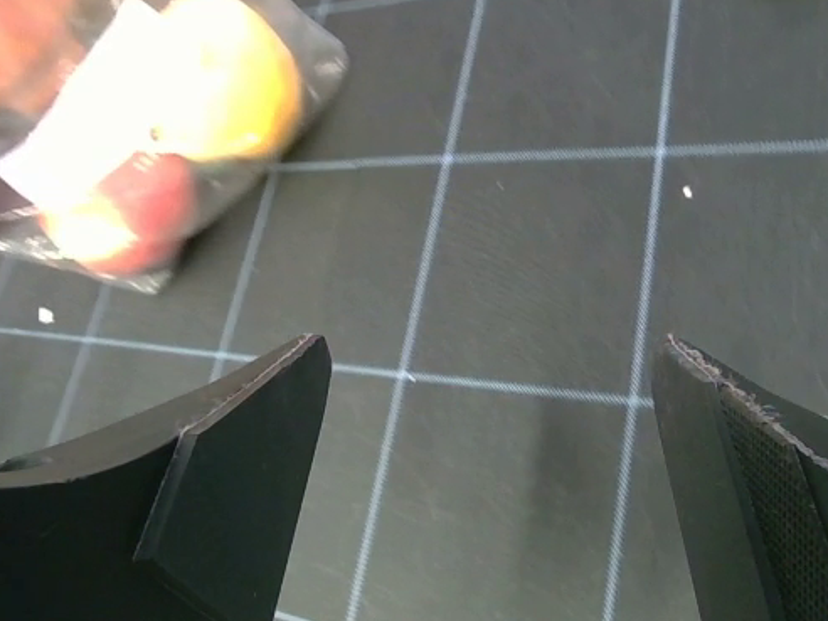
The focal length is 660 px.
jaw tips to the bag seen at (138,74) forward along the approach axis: 185 millimetres
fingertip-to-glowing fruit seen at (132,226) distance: 253 millimetres
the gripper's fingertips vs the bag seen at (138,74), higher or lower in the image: lower
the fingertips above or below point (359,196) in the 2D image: below
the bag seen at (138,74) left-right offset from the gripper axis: left by 165 millimetres
